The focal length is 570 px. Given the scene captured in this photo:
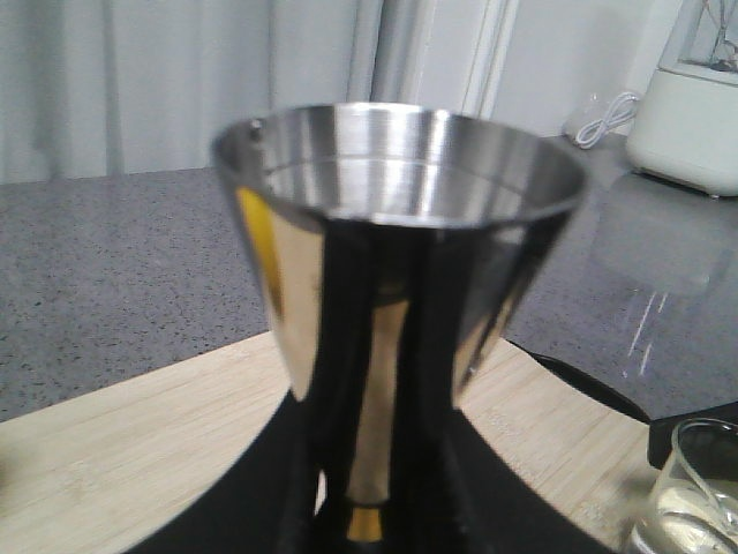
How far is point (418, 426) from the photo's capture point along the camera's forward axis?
0.075m

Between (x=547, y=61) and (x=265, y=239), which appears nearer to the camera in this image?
(x=265, y=239)

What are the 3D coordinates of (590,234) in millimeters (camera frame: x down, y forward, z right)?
(-21, 640, 248)

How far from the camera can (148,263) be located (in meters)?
0.418

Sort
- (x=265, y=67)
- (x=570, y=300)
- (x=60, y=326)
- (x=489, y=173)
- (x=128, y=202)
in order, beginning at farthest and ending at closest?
(x=265, y=67) → (x=128, y=202) → (x=570, y=300) → (x=60, y=326) → (x=489, y=173)

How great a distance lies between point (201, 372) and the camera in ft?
0.951

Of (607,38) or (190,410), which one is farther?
(607,38)

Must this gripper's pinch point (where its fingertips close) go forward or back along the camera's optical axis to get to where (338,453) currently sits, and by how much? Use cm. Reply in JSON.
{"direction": "back", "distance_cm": 3.6}

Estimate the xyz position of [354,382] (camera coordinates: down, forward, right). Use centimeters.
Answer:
(1.6, 7.0, -0.2)

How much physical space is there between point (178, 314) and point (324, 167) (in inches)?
11.35

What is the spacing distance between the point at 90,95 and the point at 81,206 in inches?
4.98

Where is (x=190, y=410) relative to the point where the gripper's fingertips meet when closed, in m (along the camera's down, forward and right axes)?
(0.040, 0.148, -0.082)

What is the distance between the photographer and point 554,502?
0.251 metres

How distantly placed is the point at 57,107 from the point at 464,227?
56.8cm

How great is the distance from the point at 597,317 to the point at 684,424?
245 mm

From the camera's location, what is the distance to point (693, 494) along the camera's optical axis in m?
0.223

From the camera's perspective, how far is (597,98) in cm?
110.4

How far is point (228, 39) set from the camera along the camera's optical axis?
585 millimetres

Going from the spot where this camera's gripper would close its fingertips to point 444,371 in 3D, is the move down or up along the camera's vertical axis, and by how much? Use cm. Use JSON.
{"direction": "up", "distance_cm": 1.9}

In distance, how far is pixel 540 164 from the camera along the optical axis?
0.101 meters

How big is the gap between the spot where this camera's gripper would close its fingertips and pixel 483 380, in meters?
0.222

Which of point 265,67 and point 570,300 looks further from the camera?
point 265,67

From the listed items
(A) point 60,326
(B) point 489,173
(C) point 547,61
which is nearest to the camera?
(B) point 489,173

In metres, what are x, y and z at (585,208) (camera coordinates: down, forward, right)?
(-0.057, 0.726, 0.274)

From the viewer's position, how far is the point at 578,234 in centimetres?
63.3

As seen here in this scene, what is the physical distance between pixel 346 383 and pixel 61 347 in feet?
0.987

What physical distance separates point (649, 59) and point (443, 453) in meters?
1.253
